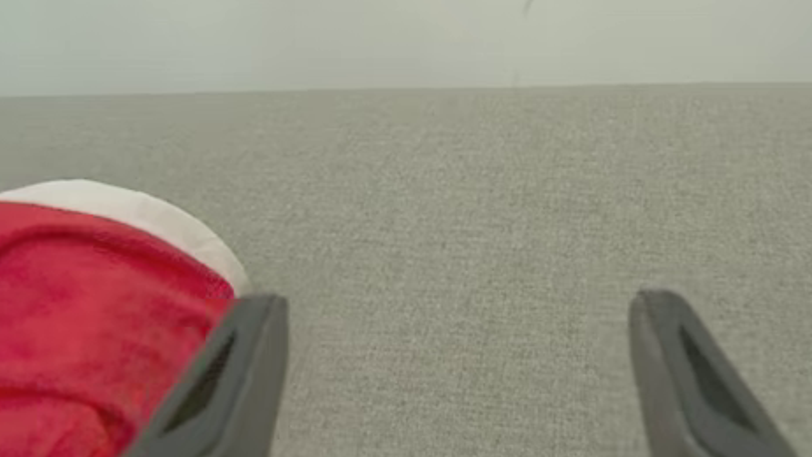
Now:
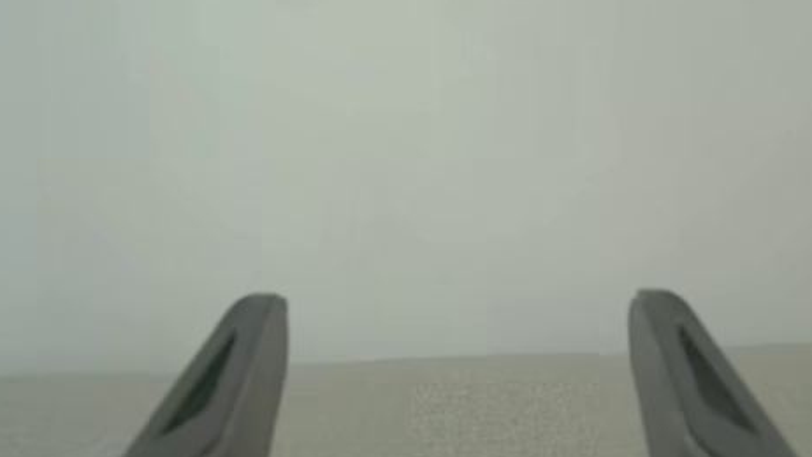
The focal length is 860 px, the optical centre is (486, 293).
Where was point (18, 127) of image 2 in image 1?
out of view
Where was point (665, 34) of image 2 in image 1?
out of view
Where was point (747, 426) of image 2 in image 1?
on the gripper
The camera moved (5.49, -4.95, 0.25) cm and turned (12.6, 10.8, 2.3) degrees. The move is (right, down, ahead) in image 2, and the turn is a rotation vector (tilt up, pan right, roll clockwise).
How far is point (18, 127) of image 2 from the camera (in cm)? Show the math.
In image 1: out of view, so can't triangulate
Depth ≈ 56.6 cm
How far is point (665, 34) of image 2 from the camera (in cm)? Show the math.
In image 1: out of view, so can't triangulate
Depth ≈ 54.3 cm
